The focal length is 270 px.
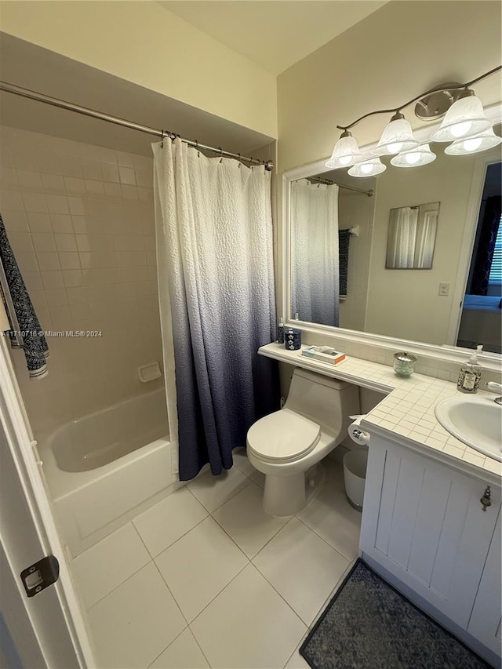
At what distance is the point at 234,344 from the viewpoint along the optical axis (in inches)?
68.2

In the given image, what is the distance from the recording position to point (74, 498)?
129cm

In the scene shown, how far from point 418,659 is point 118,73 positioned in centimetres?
247

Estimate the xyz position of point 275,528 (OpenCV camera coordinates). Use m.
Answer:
(0.13, 1.04, 1.47)

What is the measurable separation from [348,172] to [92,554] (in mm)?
2341

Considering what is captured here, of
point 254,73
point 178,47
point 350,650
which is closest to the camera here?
point 350,650

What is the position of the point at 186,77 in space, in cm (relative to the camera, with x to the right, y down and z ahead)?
(-30, -118, 125)

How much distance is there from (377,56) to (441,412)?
1.55m

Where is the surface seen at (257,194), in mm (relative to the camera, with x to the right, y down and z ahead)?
(41, -868, 1698)

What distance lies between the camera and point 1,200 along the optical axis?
153 cm

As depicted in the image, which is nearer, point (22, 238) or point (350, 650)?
point (350, 650)

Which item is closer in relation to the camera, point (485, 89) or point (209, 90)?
point (485, 89)

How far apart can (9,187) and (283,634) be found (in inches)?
99.7

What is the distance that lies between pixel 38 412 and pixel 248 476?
4.65 feet

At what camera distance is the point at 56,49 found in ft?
3.15

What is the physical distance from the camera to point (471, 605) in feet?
3.02

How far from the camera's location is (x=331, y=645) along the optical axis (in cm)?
102

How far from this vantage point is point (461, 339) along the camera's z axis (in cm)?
129

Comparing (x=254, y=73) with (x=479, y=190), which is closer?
(x=479, y=190)

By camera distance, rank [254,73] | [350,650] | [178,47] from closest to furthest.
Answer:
[350,650], [178,47], [254,73]

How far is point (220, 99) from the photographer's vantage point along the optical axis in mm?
1374

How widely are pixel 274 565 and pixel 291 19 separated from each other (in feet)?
8.23

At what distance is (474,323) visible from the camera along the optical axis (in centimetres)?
126
